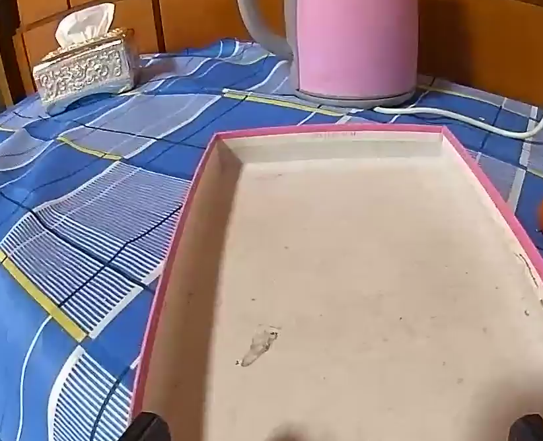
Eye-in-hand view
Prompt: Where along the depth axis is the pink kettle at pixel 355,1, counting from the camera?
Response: about 0.35 m

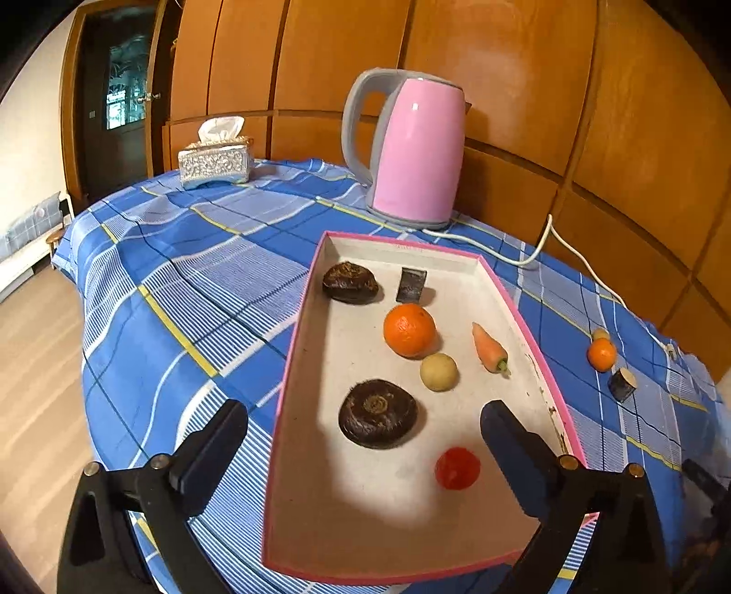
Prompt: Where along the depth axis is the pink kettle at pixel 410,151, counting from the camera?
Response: about 0.34 m

